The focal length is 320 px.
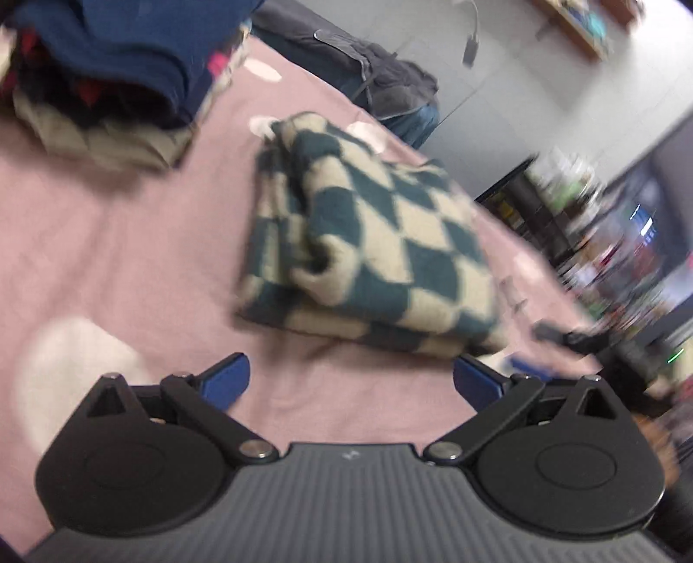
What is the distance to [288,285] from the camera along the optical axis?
0.570ft

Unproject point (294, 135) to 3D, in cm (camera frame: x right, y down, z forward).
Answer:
(-4.0, -10.8, 22.2)

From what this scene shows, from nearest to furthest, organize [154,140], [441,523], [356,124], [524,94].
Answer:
[441,523] → [154,140] → [356,124] → [524,94]

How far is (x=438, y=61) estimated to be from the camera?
1.190 meters

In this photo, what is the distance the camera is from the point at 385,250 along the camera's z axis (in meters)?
0.184

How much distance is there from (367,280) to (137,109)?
0.598 feet

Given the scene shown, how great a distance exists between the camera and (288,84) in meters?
0.419

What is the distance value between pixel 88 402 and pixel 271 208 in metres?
0.160

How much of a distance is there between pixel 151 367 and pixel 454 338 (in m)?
0.193

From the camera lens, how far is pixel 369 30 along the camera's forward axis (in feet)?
4.037

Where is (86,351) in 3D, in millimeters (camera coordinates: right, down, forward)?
(-118, 32, 106)

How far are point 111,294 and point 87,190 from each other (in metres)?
0.075

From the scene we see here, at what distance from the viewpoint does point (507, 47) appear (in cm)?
101.5

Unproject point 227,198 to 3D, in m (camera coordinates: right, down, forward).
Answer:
(-0.090, -0.061, 0.224)

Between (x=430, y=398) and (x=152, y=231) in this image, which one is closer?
(x=152, y=231)

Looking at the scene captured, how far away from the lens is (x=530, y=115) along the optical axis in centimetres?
112.1

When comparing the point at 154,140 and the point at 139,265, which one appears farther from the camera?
the point at 154,140

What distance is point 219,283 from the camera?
0.179m

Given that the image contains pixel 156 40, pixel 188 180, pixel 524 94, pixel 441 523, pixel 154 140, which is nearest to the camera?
pixel 441 523

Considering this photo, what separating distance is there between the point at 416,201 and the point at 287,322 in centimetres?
14.8

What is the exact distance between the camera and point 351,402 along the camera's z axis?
184 mm

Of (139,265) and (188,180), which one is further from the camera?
(188,180)

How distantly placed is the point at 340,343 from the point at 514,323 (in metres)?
0.288
